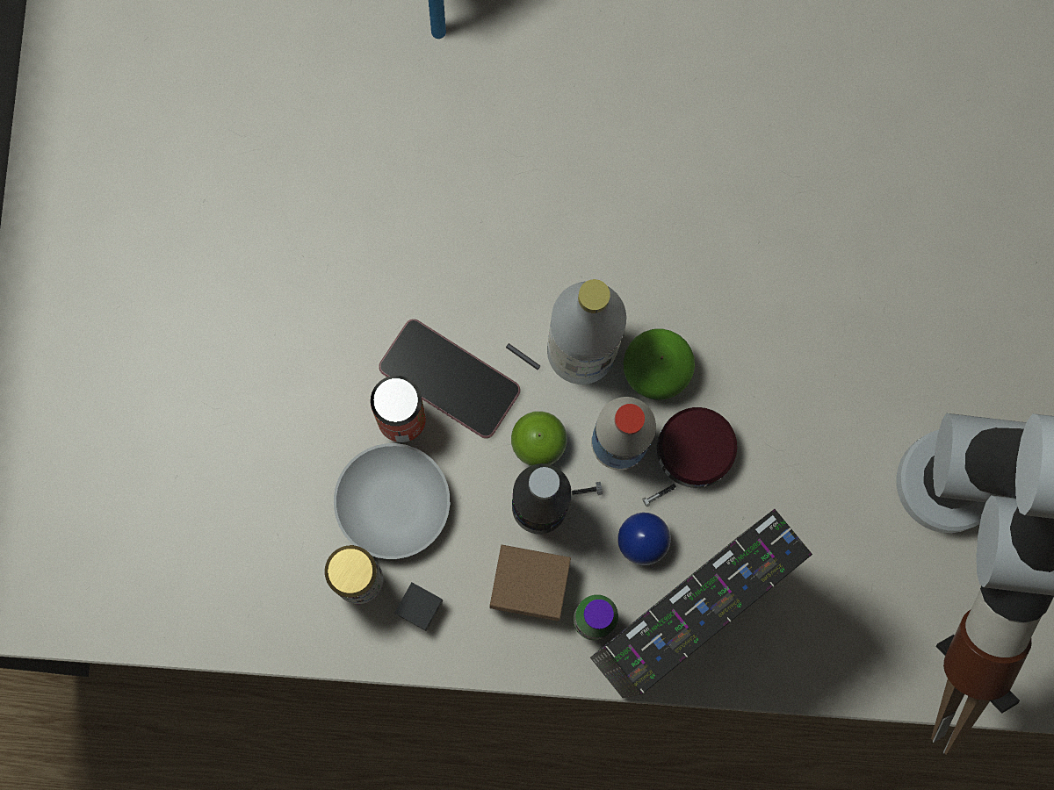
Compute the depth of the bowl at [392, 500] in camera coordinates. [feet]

7

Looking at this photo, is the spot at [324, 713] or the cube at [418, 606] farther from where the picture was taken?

spot at [324, 713]

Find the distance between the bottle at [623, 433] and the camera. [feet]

7

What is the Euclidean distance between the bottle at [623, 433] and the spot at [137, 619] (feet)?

2

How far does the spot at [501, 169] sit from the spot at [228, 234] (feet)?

1

